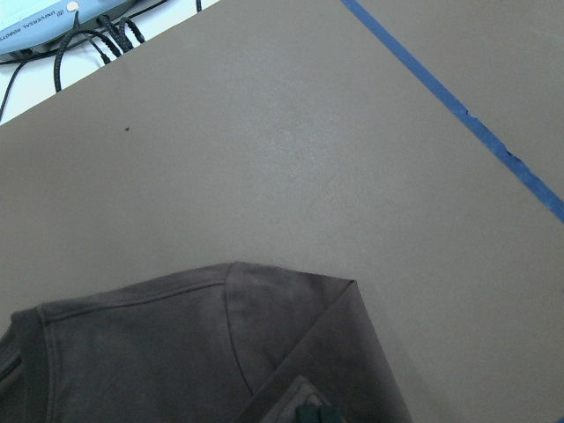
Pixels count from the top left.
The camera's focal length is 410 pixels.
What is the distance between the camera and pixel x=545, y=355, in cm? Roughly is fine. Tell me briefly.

The distance between the lens and pixel x=545, y=355 is 22 centimeters.

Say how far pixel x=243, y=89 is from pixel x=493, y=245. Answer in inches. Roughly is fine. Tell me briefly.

The actual distance between pixel x=243, y=89 and pixel x=493, y=245 is close to 9 inches.

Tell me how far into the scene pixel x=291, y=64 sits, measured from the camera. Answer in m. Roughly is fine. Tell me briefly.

The range from the camera to pixel x=291, y=64 is 0.33 meters.

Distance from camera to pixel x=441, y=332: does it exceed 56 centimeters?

No

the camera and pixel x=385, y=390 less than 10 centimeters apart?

No

